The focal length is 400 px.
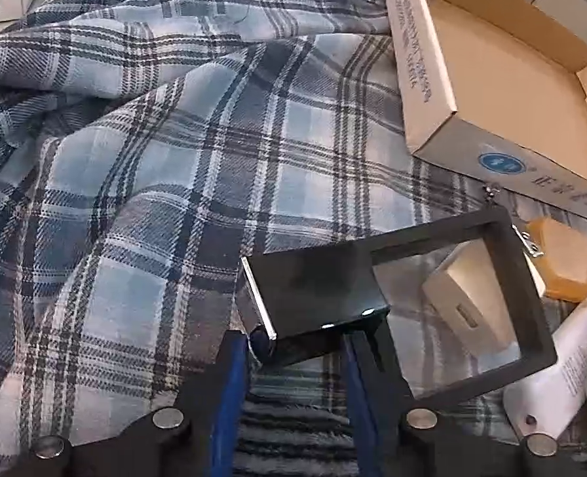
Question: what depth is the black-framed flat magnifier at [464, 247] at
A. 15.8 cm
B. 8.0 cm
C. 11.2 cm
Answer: A.

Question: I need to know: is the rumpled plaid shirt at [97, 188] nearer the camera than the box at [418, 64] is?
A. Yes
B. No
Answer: A.

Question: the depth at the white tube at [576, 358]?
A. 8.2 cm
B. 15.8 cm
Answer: B.

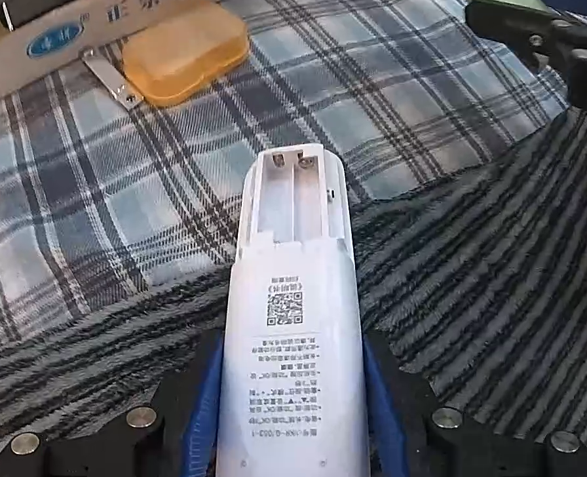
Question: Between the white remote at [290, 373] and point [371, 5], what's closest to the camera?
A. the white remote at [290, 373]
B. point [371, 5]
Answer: A.

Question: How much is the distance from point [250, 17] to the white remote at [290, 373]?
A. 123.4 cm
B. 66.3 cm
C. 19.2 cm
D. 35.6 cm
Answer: C.

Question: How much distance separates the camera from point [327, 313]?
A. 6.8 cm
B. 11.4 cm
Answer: B.

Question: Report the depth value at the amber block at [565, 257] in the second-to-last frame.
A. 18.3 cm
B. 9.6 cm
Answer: A.

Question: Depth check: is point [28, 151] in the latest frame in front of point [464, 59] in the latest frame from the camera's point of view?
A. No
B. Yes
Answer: B.

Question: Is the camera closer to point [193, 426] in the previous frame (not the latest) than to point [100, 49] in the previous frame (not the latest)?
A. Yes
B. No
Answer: A.

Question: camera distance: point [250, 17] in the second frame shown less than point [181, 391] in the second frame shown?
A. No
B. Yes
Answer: A.

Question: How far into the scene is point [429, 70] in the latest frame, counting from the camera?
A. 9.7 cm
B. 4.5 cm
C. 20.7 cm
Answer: C.

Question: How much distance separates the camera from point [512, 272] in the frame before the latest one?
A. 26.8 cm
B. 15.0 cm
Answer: B.

